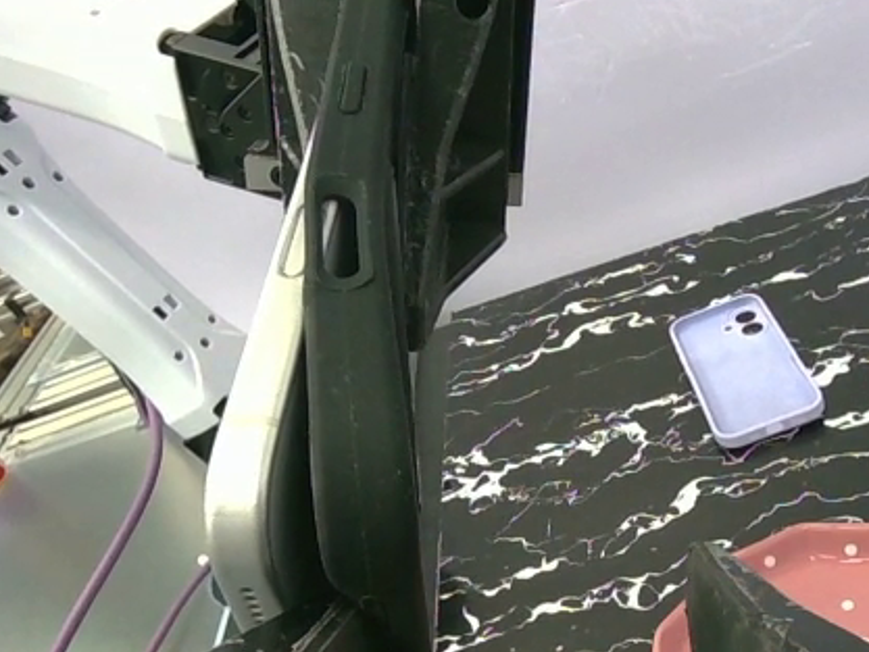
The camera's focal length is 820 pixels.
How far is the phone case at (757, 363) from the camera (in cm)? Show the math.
Physical size: about 7.7 cm
Edge pixels: (696, 391), (793, 348)
Size in the image = sqrt((793 - 696)^2 + (391 - 348)^2) = 106 px
Depth = focal length * physical size / size in the image = 820 * 7.7 / 106 = 59.6 cm
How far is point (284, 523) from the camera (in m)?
0.099
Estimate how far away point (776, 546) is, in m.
0.455
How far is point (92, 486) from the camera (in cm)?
77.9
